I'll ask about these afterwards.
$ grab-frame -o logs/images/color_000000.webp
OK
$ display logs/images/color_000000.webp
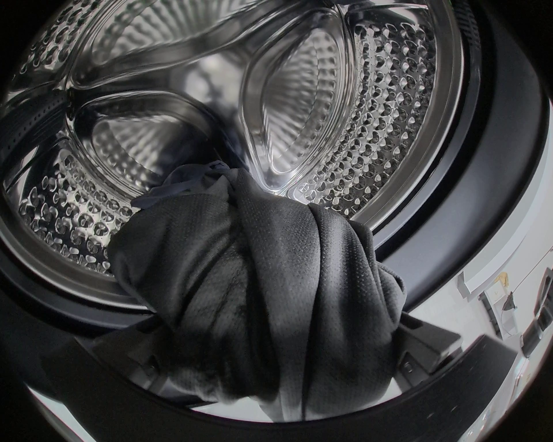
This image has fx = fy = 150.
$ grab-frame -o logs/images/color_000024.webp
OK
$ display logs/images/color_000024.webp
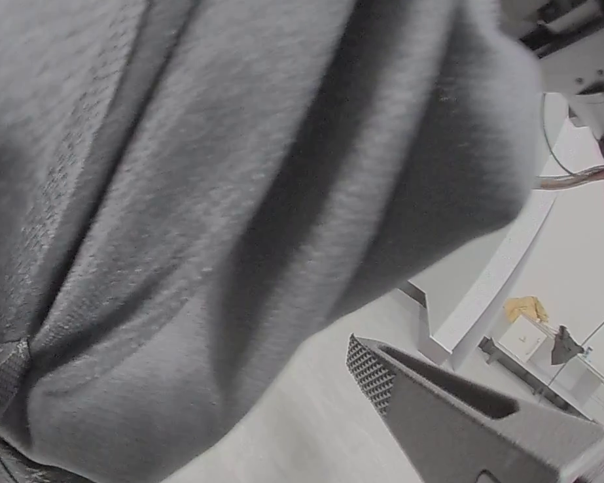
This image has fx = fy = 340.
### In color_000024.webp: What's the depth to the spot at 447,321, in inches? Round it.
Around 69 inches.

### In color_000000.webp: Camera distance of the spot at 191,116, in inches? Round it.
Approximately 7 inches.

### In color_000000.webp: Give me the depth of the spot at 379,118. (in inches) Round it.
Depth: 8 inches.

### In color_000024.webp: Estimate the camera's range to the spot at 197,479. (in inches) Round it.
It's 22 inches away.

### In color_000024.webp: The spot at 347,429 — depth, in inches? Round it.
Somewhere near 38 inches.

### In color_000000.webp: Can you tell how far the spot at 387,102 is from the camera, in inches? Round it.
The depth is 7 inches.

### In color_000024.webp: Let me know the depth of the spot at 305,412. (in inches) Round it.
That's 36 inches.

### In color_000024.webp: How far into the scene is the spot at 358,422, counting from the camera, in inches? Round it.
The camera is 40 inches from the spot at 358,422.

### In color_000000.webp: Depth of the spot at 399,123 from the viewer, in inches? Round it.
Estimated at 7 inches.

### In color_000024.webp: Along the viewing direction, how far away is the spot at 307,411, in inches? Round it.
Depth: 37 inches.

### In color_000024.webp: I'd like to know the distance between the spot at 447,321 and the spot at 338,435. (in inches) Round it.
It comes to 41 inches.

